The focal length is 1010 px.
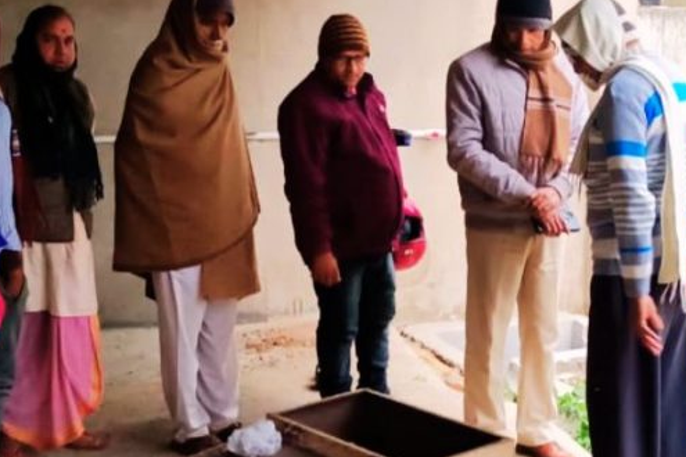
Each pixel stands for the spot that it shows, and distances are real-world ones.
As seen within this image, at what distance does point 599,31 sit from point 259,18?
3.08 metres

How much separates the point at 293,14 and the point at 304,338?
5.99 feet

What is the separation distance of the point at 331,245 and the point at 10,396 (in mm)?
1282

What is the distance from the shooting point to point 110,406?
4544mm

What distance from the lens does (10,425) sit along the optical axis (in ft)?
12.8

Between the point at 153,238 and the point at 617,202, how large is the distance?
5.74 ft

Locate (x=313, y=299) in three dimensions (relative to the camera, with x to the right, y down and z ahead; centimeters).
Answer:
(-17, 42, 605)

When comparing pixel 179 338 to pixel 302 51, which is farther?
pixel 302 51

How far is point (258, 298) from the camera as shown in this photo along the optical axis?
6012mm

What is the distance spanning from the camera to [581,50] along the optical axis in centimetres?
302

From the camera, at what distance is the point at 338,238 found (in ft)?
12.7

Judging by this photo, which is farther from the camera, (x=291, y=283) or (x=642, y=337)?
(x=291, y=283)

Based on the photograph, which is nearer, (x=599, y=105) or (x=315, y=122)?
(x=599, y=105)

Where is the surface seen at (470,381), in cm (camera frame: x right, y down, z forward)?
(49, 59, 388)

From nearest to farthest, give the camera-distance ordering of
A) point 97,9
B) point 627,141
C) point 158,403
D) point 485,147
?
point 627,141, point 485,147, point 158,403, point 97,9

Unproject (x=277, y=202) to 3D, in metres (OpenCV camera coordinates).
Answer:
(-0.37, -0.15, 5.97)

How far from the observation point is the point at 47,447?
157 inches

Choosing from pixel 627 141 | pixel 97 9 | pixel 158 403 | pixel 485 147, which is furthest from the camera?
pixel 97 9

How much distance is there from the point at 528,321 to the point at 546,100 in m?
0.84

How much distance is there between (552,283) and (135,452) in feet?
5.68

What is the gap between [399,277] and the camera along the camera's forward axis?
6.29 meters

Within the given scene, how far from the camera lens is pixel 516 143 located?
3.62 metres

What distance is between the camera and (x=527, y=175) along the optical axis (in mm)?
3652
